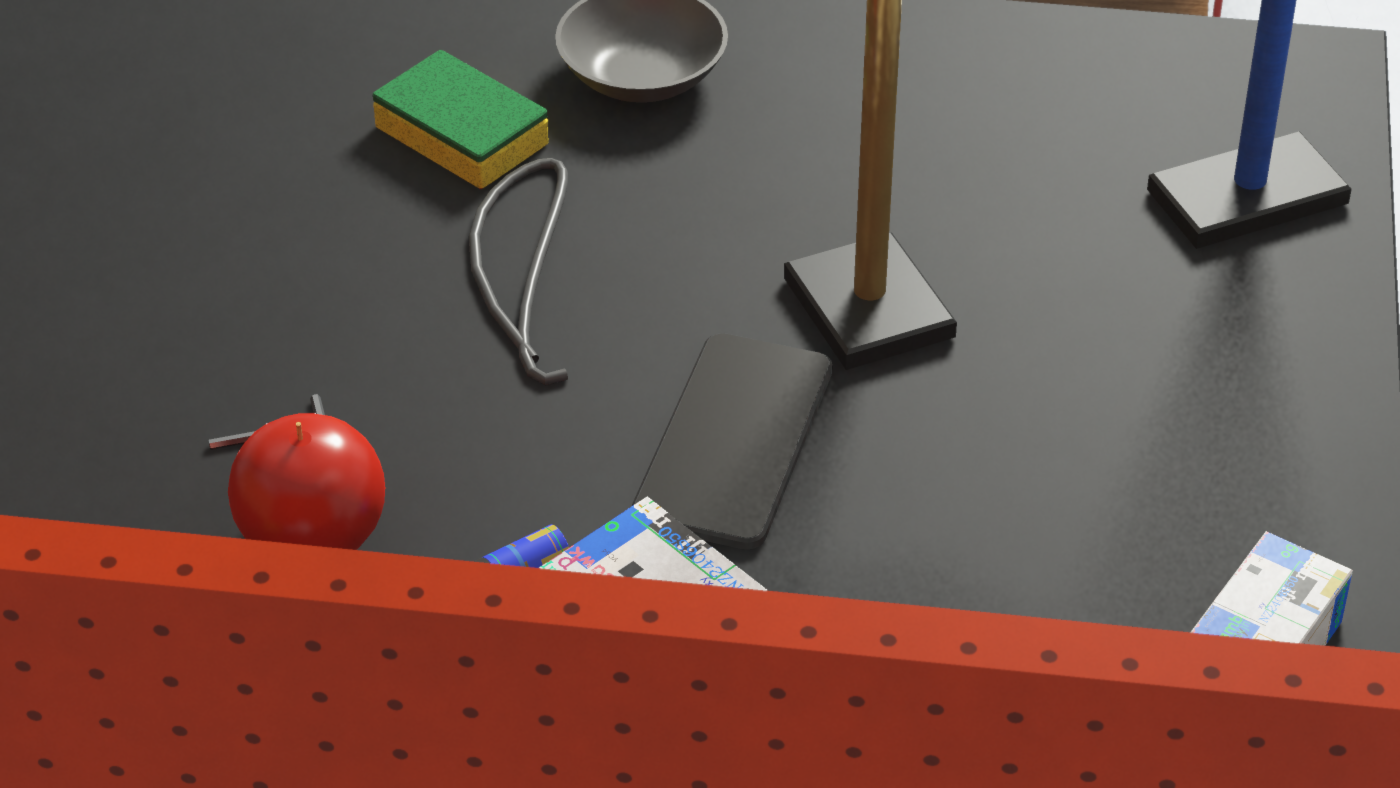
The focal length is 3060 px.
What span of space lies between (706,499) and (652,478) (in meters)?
0.03

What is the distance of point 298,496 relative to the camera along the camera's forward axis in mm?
1487

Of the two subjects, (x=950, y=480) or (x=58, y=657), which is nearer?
(x=58, y=657)

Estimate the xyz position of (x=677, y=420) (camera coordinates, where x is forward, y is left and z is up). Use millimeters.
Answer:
(1600, 12, -14)

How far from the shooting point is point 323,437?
4.930 feet

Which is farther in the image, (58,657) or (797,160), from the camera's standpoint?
(797,160)

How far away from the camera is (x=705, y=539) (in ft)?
5.07

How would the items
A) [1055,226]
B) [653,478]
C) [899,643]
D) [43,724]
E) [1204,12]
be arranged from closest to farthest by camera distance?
1. [899,643]
2. [43,724]
3. [653,478]
4. [1055,226]
5. [1204,12]

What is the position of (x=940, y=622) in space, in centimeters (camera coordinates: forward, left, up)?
(82.9, -6.5, -6.2)

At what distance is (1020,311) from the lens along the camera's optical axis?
167.4 cm

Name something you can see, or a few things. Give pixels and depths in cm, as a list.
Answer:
- phone (736,438): 159.0 cm
- bowl (641,46): 184.0 cm

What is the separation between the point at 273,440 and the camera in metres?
1.50

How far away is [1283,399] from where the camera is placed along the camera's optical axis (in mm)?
1623

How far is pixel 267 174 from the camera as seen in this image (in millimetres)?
1759

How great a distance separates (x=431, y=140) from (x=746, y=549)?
356 mm

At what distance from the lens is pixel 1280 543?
4.900ft

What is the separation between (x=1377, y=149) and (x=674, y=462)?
485 mm

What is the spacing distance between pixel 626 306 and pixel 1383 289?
41.8 centimetres
